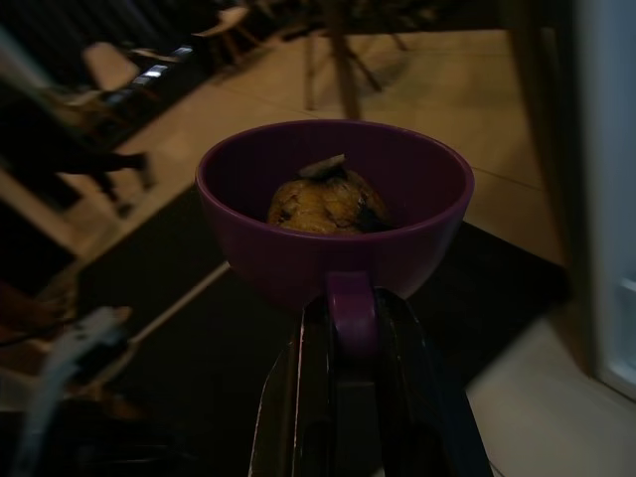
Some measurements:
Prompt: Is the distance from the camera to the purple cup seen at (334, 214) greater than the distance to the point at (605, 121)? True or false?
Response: False.

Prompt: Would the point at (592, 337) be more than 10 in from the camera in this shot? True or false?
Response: True.

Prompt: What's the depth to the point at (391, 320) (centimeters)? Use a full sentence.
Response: Seen from the camera, the point at (391, 320) lies at a depth of 8.5 cm.

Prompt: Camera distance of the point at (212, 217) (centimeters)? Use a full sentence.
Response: The point at (212, 217) has a depth from the camera of 12.3 cm.

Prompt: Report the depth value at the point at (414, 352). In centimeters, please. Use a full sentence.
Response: The range from the camera to the point at (414, 352) is 7.6 cm.

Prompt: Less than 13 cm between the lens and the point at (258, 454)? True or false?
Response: True.

